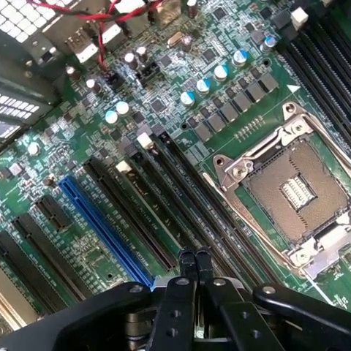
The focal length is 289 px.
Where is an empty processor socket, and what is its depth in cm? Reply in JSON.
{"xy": [298, 194], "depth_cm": 18.8}
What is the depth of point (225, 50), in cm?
18.3
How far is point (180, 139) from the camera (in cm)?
18.9
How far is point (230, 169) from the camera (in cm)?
18.4
